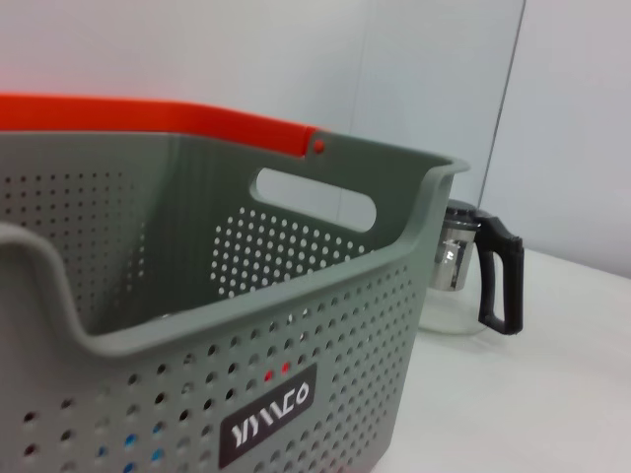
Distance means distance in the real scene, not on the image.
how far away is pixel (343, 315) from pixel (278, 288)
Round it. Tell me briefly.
The 3D distance between pixel (278, 288) and pixel (343, 315) comes to 6 cm.
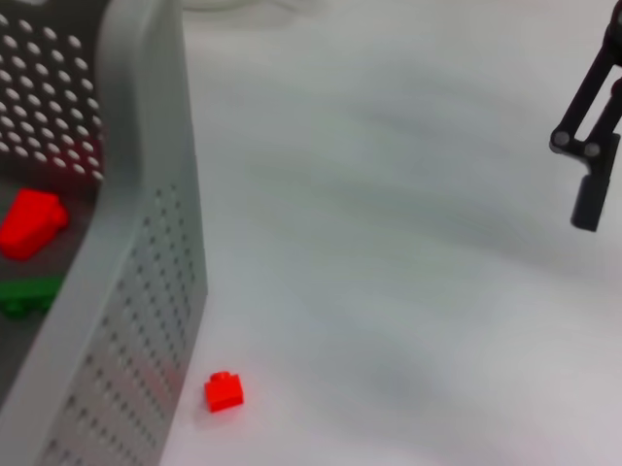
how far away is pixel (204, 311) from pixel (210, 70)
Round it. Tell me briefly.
The 3D distance between pixel (210, 70) and pixel (204, 311) comes to 17 cm.
